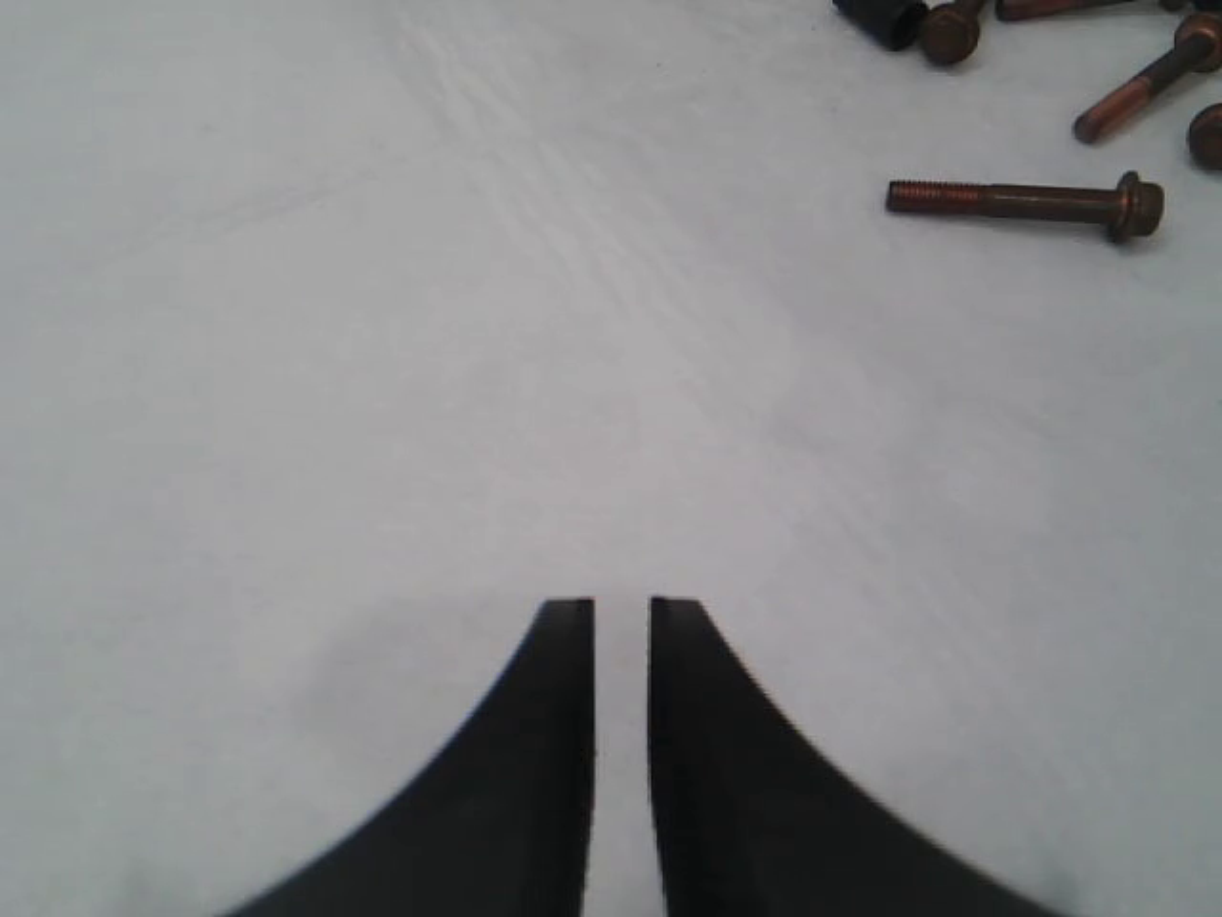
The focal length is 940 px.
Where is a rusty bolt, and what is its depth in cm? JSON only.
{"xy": [944, 37], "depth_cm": 31.7}
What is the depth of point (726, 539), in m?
0.215
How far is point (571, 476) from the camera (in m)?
0.225
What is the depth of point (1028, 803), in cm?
18.1
